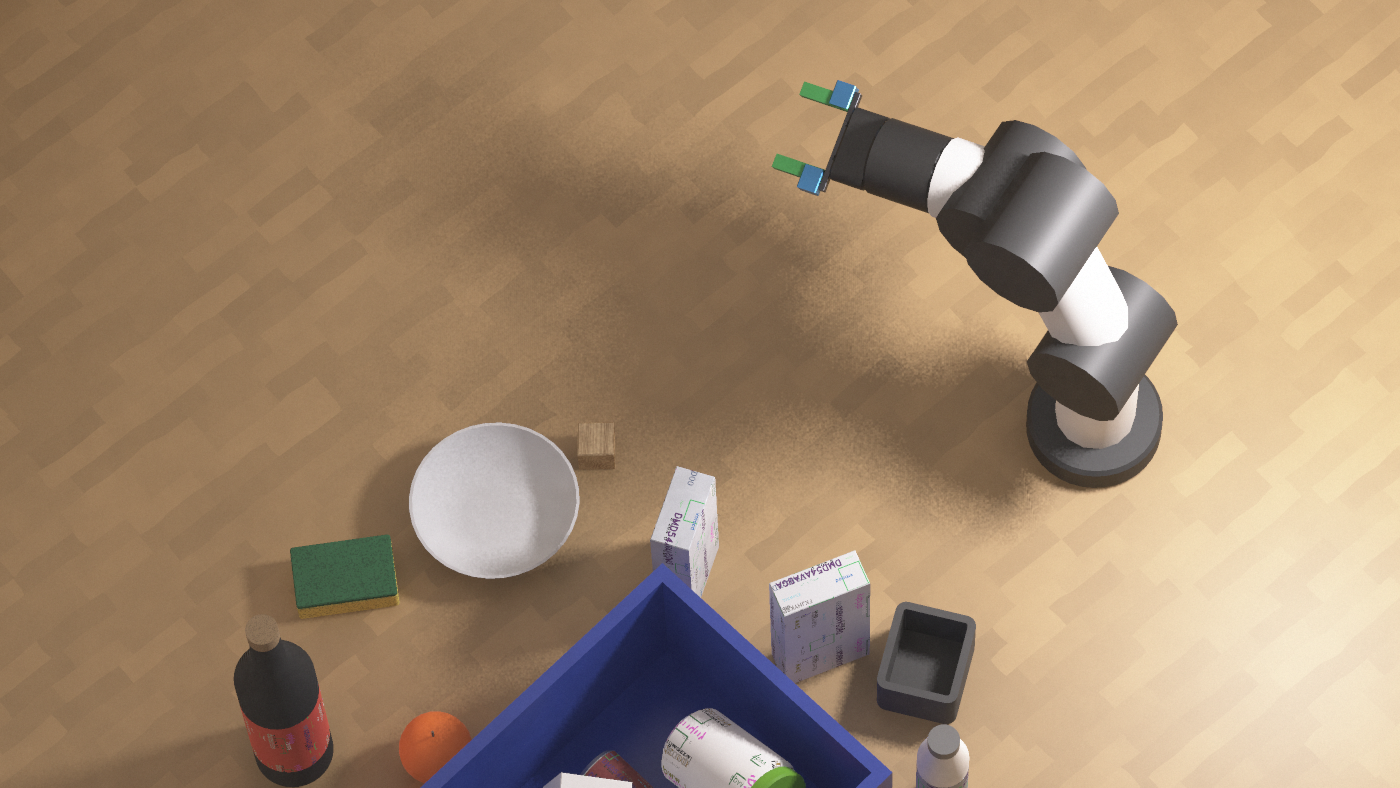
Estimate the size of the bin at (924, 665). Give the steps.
Actual size ≈ 10.6 cm
Opposite edges: (912, 716), (939, 609)
Apparent size = √((939 - 912)² + (716 - 609)²) = 110 px
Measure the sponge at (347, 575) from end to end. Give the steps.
Actual size ≈ 9.8 cm
Opposite edges: (294, 583), (394, 569)
Apparent size = √((394 - 294)² + (583 - 569)²) = 101 px
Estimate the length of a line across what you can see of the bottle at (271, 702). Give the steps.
Actual size ≈ 7.5 cm
Opposite edges: (241, 711), (319, 689)
Apparent size = √((319 - 241)² + (711 - 689)²) = 81 px
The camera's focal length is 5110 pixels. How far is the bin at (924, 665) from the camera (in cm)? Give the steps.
Distance from the camera = focal length · actual size / apparent size = 5110 · 10.6 / 110 = 492.4 cm
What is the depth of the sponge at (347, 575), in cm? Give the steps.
Distance from the camera = focal length · actual size / apparent size = 5110 · 9.8 / 101 = 495.8 cm
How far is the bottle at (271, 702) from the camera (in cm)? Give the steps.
Distance from the camera = focal length · actual size / apparent size = 5110 · 7.5 / 81 = 473.1 cm
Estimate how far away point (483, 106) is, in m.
5.204
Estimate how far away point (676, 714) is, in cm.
491.1
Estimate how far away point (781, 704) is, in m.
4.772
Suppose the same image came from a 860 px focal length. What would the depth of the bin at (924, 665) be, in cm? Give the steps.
Distance from the camera = focal length · actual size / apparent size = 860 · 10.6 / 110 = 82.9 cm
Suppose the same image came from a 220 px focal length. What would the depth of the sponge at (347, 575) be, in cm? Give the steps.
Distance from the camera = focal length · actual size / apparent size = 220 · 9.8 / 101 = 21.3 cm
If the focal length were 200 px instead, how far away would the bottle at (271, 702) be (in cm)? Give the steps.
Distance from the camera = focal length · actual size / apparent size = 200 · 7.5 / 81 = 18.5 cm
